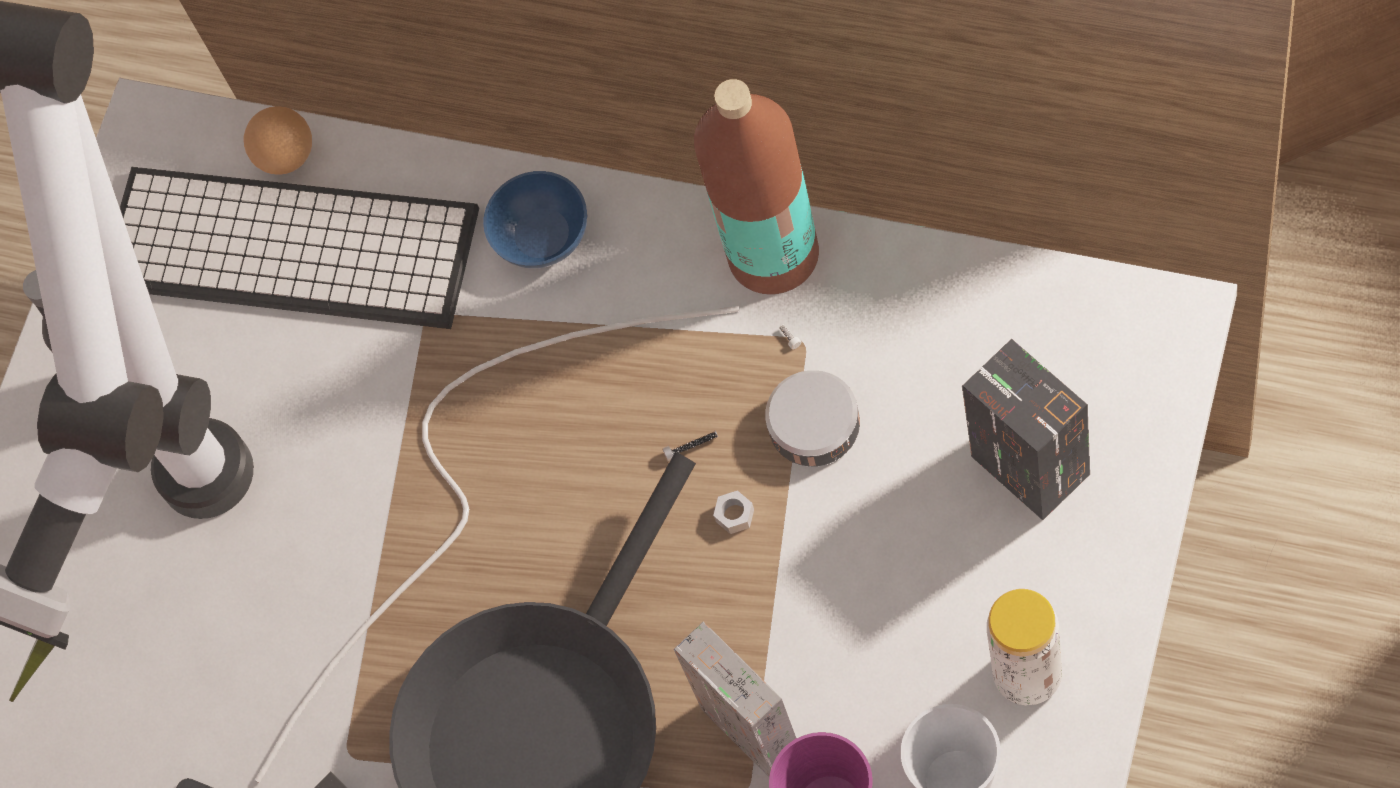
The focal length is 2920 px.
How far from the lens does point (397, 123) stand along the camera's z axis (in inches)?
126.79

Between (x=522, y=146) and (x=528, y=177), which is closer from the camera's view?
(x=528, y=177)

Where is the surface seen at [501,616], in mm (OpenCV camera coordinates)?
(-179, 200, 2627)

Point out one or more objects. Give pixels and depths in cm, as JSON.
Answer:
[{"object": "nut", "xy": [729, 502], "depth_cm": 267.0}]

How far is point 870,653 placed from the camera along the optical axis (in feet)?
8.549

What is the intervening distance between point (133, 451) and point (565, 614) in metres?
0.478

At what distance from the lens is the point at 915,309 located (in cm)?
273.1

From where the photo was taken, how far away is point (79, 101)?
2.300m

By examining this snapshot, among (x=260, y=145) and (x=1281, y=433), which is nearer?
(x=260, y=145)

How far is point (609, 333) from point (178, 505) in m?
0.434

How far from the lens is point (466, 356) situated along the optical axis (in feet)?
9.105

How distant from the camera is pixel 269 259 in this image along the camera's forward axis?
2.830m

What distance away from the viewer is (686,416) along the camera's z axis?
2.720 meters

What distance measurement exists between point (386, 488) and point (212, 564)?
17.7 centimetres

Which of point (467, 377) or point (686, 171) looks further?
point (686, 171)

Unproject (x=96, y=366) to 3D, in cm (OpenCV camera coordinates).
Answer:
(-47.4, -2.2, 229.0)

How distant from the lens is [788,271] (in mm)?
2721

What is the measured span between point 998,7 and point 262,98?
0.983m
